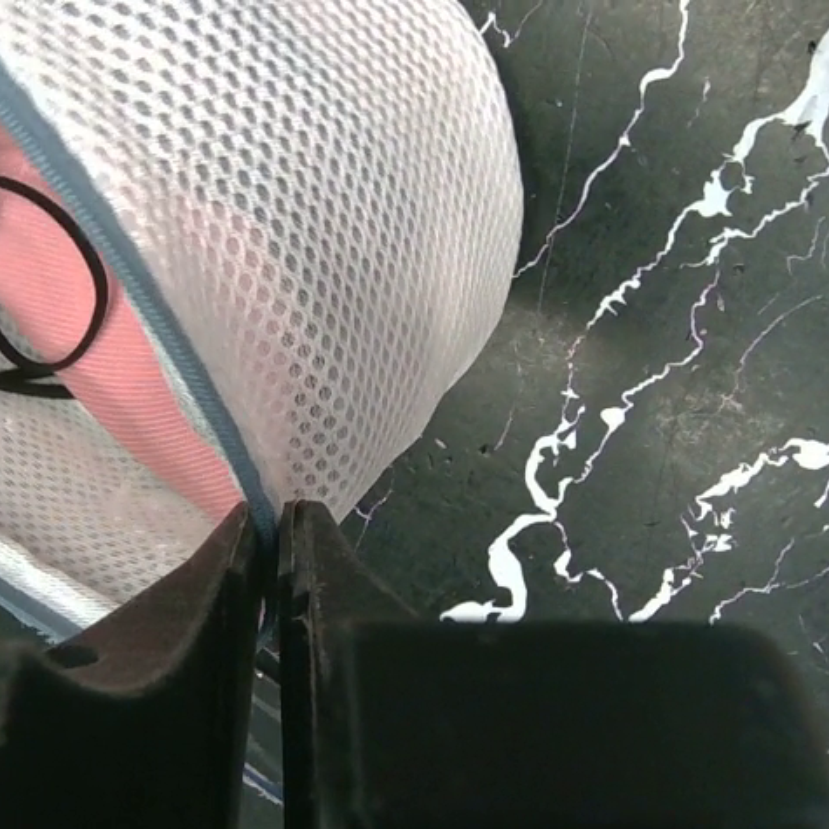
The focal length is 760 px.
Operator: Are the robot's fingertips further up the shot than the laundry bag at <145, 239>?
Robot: No.
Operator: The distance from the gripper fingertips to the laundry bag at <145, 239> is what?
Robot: 0.059 meters.
